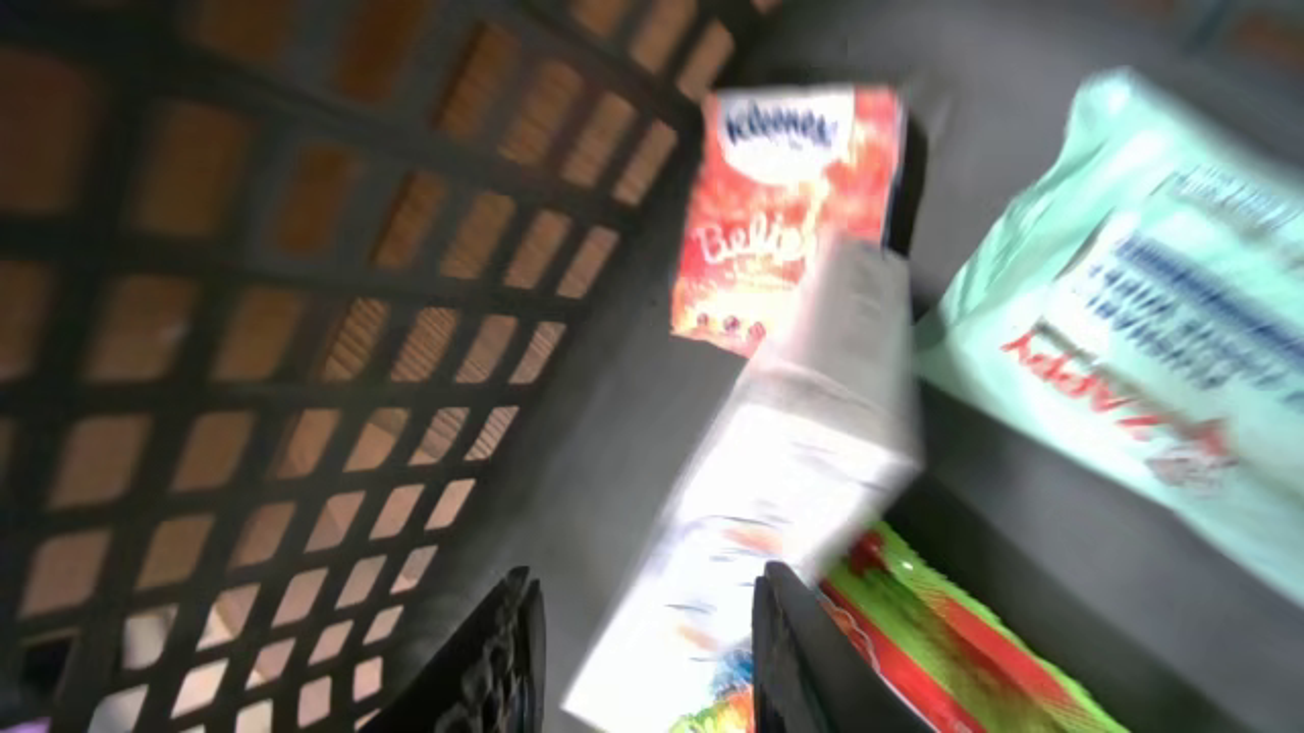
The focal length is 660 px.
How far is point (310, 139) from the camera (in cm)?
13.5
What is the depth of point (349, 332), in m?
0.171
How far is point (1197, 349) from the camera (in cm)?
13.3
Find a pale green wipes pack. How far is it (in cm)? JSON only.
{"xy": [1142, 324], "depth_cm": 13.7}
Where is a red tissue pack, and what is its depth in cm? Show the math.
Position in the image: (785, 214)
Endpoints: (689, 201), (883, 232)
Apparent span = √((883 - 689)² + (232 - 201)²) = 196 px
True span ≈ 5.5 cm
Depth = focal length × true span / apparent span = 660 × 5.5 / 196 = 18.5 cm
